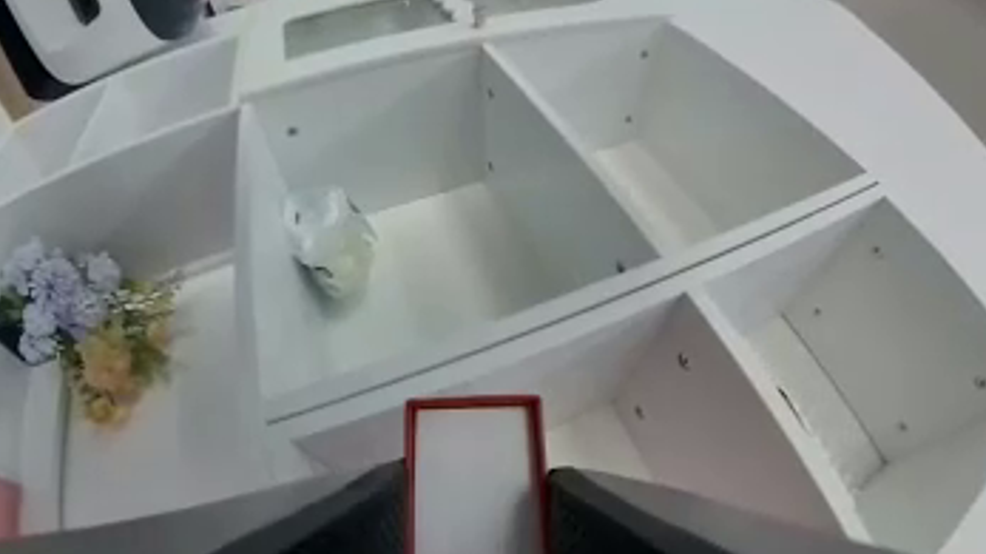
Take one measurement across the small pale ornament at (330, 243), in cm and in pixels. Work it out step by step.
True span ≈ 13.4 cm
Edges: (324, 188), (336, 298)
Span in the image = √((336 - 324)² + (298 - 188)²) = 111 px
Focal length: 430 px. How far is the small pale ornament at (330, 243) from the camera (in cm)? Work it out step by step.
Depth = focal length · true span / span in the image = 430 · 13.4 / 111 = 51.9 cm
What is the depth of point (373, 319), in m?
0.560
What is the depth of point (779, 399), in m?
0.244
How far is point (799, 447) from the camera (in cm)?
22.4
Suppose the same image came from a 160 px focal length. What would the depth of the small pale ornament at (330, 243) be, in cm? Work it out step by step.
Depth = focal length · true span / span in the image = 160 · 13.4 / 111 = 19.3 cm
